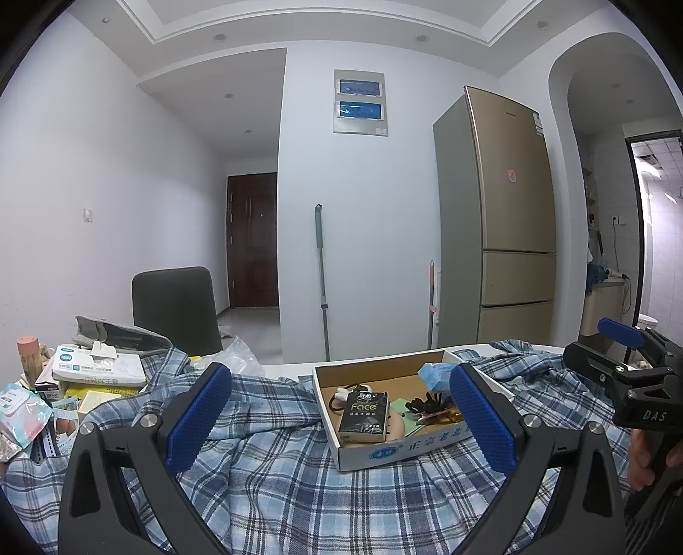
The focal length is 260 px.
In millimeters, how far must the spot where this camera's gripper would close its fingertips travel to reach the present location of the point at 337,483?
179

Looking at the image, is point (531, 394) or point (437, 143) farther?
point (437, 143)

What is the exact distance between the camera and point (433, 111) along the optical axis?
135.8cm

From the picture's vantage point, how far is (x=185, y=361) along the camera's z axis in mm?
391

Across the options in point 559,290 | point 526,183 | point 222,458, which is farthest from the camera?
point 559,290

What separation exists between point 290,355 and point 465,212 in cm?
124.4

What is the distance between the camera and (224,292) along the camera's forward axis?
384.2 cm

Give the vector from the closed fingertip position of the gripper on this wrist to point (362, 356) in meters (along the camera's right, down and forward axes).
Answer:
(0.128, 0.377, 1.411)

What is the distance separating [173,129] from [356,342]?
2661 millimetres

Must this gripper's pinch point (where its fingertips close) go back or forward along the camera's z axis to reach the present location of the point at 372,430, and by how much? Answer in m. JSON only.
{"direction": "forward", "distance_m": 0.111}

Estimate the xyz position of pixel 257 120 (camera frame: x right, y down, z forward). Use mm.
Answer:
(-961, -1936, 2464)

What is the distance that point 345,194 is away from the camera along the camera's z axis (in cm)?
140.8

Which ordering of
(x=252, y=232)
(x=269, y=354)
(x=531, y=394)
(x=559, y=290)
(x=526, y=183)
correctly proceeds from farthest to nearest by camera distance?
(x=252, y=232)
(x=269, y=354)
(x=559, y=290)
(x=526, y=183)
(x=531, y=394)

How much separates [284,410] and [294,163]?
1.370 meters

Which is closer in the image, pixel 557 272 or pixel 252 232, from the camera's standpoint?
pixel 557 272

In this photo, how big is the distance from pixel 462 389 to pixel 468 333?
1.256m

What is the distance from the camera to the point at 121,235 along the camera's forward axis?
4.645 feet

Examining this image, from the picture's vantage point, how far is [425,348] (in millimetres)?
1578

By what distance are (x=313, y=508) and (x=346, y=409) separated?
0.399ft

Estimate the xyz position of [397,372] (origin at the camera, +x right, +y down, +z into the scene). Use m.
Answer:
(0.094, 0.142, 0.419)

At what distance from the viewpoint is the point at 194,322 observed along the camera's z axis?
941 millimetres

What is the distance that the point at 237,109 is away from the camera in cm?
213.1

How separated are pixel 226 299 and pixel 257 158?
2339 millimetres

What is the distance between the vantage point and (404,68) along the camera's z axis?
4.236 ft

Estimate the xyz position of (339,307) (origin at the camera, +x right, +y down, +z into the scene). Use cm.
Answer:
(-0.8, 10.8, 148.9)

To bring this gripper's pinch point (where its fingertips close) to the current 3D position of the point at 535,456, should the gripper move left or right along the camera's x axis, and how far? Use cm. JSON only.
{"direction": "right", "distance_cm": 5.2}

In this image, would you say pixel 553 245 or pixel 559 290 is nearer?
pixel 553 245
